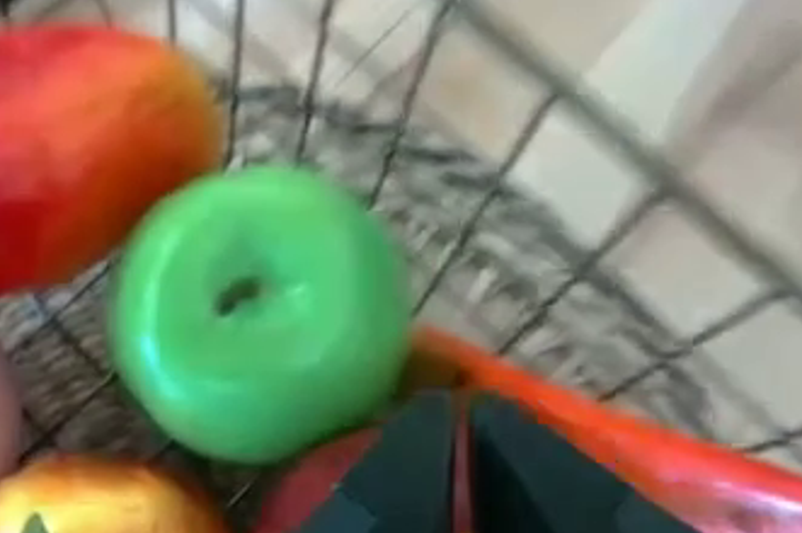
Operator: What depth does the camera see the thing at pixel (93, 529) at? Use a full sentence.
Robot: In camera coordinates, the thing at pixel (93, 529) has a depth of 17.8 centimetres.
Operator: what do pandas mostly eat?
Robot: pandas mostly eat bamboo.
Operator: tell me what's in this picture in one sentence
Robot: a dark gripper is over a wire basket holding a shiny green apple and several red, orange and yellow fruit-like items, with a mottled grey surface visible through the wires.
Operator: Edge to edge, how wide is the green apple at pixel (258, 311)? Use a full sentence.
Robot: The green apple at pixel (258, 311) measures 7.3 centimetres across.
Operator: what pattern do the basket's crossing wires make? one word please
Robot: grid
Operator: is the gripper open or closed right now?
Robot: nearly closed, just a thin gap
